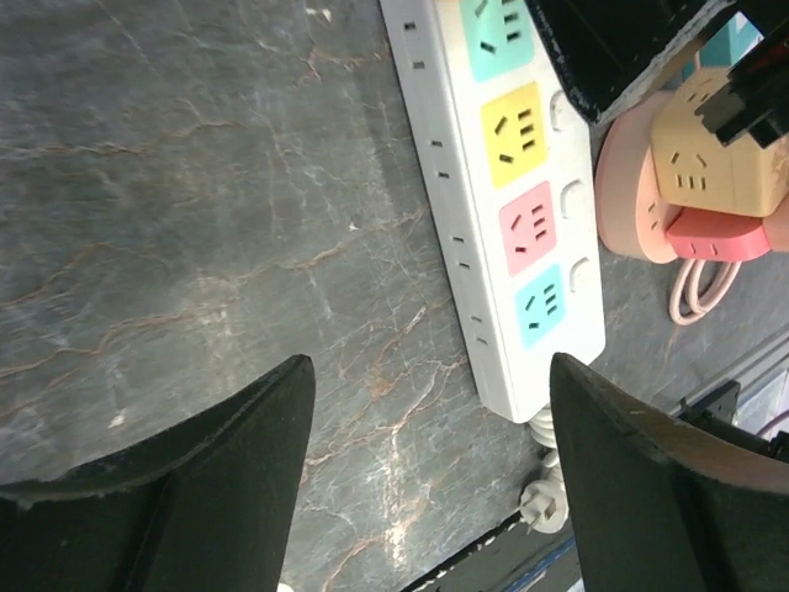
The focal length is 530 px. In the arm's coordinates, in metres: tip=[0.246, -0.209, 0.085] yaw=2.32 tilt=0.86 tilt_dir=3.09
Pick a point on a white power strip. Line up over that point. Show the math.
White power strip: pixel (502, 141)
Spot straight below the gripper: (302, 297)
Error right in the picture ≈ 0.073 m
Error up in the picture ≈ 0.056 m
Picture right, in the arm's axes = (cos(yaw), sin(yaw)) = (cos(2.32), sin(2.32)) = (-0.681, 0.732)
Picture up, in the arm's axes = (-sin(yaw), cos(yaw)) = (-0.732, -0.681)
Move = error right × picture right + error up × picture up = 0.073 × (-0.681, 0.732) + 0.056 × (-0.732, -0.681) = (-0.091, 0.015) m
Goal = tip + move = (0.246, -0.209) + (-0.091, 0.015) = (0.155, -0.194) m
Distance to move = √((-0.091)² + 0.015²) = 0.092 m
Already lined up (within 0.02 m)? 0.092 ≥ 0.02, so no
